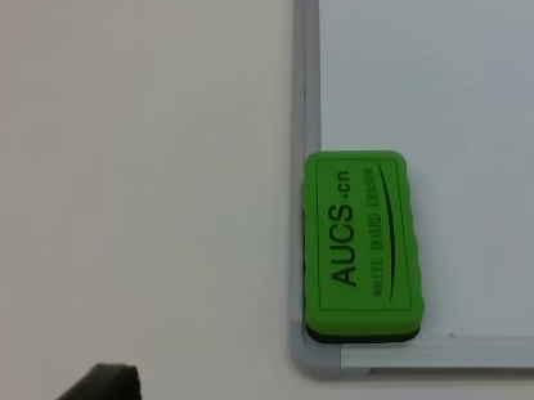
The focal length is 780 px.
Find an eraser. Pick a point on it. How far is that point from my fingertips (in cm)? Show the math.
Where the fingertips would meet: at (347, 389), depth ≈ 12.4 cm
Eraser: at (359, 245), depth ≈ 41.4 cm
Ahead = object depth - fingertip depth = 41.4 - 12.4 = 29.0 cm
Right of the fingertips ≈ 1.4 cm
Down from the fingertips ≈ -0.6 cm
Distance = sqrt(ahead^2 + right^2 + down^2) = sqrt(29.0^2 + 1.4^2 + (-0.6)^2) = 29.0 cm
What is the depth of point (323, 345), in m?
0.403
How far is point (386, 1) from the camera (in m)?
0.575
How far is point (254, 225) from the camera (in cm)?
45.6
